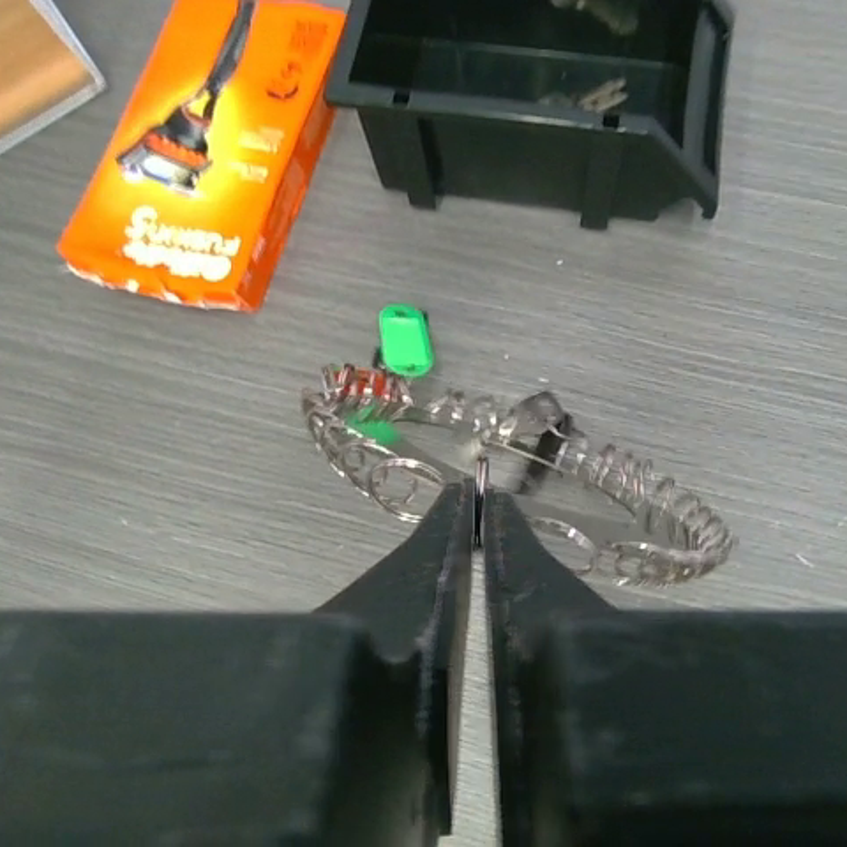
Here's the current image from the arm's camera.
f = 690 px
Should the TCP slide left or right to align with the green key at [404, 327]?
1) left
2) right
1)
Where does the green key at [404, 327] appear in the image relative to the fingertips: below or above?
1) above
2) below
1)
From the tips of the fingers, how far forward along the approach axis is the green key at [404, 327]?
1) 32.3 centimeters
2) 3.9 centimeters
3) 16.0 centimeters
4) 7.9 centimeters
3)
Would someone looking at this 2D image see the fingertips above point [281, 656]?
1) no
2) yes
2)
